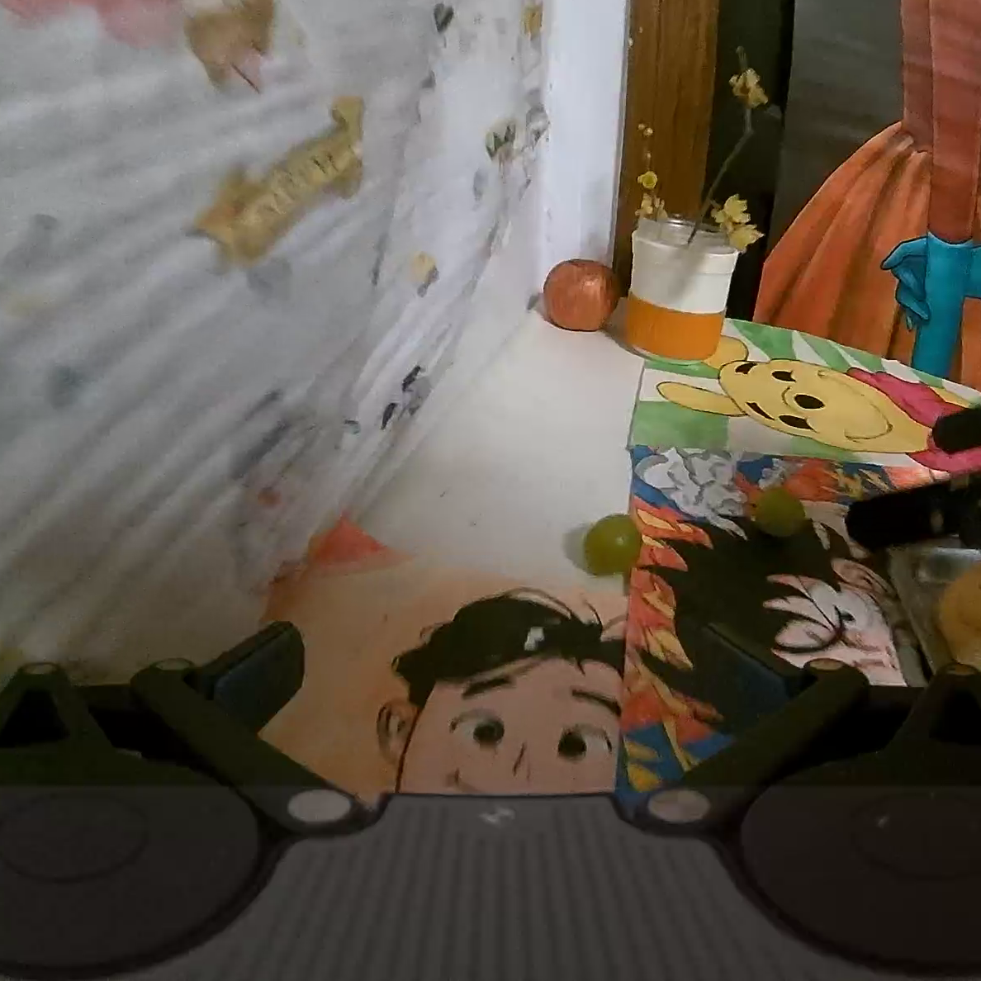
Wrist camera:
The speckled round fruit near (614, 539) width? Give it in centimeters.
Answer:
From the image, the width of the speckled round fruit near (614, 539) is estimated at 2.5cm.
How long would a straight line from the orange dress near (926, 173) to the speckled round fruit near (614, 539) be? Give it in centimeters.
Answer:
The actual distance between the orange dress near (926, 173) and the speckled round fruit near (614, 539) is close to 71.6cm.
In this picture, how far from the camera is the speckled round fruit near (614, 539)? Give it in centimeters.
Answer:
Seen from the camera, the speckled round fruit near (614, 539) lies at a depth of 25.7cm.
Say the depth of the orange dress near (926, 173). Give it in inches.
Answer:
The orange dress near (926, 173) lies at roughly 22.3in from the camera.
